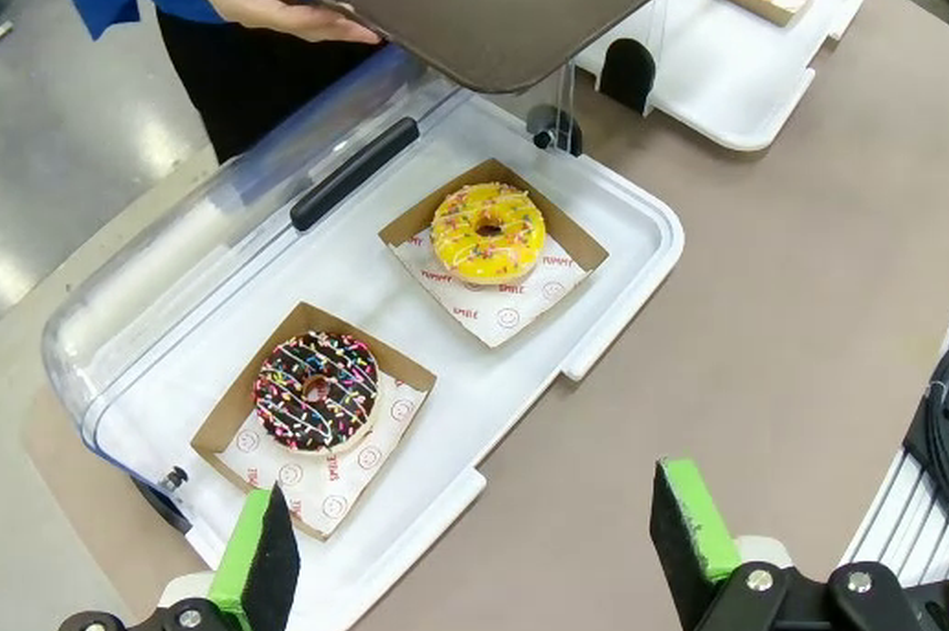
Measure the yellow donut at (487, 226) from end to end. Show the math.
Real span ~ 9.3 cm
Endpoints: (432, 241), (544, 226)
Apparent span = sqrt((544 - 432)**2 + (241 - 226)**2) = 113 px
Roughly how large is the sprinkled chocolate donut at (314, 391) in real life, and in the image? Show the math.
Real span ~ 8.7 cm
Endpoints: (315, 332), (315, 450)
Apparent span = 450 - 332 = 118 px
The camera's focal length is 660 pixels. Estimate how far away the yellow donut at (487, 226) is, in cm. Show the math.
Depth = focal length * real span / apparent span = 660 * 9.3 / 113 = 54.3 cm
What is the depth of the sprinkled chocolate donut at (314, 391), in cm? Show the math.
Depth = focal length * real span / apparent span = 660 * 8.7 / 118 = 48.7 cm
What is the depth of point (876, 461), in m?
0.447
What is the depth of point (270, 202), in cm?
56.6
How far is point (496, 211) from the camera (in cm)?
54.5
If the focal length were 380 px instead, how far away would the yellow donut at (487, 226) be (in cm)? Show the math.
Depth = focal length * real span / apparent span = 380 * 9.3 / 113 = 31.3 cm
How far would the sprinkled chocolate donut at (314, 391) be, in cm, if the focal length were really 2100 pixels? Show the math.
Depth = focal length * real span / apparent span = 2100 * 8.7 / 118 = 154.8 cm
